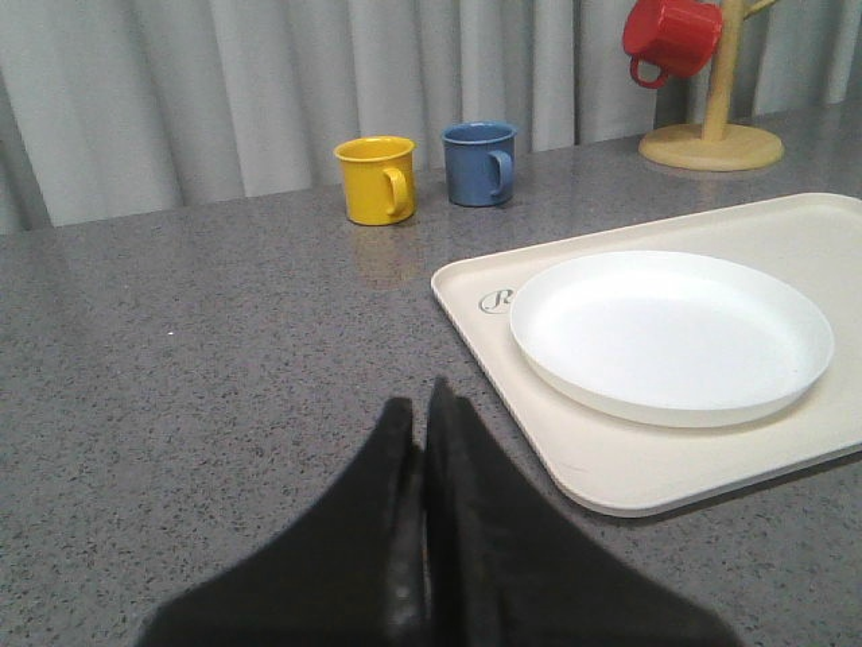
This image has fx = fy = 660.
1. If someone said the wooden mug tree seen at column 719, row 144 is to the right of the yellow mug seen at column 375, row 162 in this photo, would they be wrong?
no
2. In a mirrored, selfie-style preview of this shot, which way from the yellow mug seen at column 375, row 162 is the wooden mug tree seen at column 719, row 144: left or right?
left
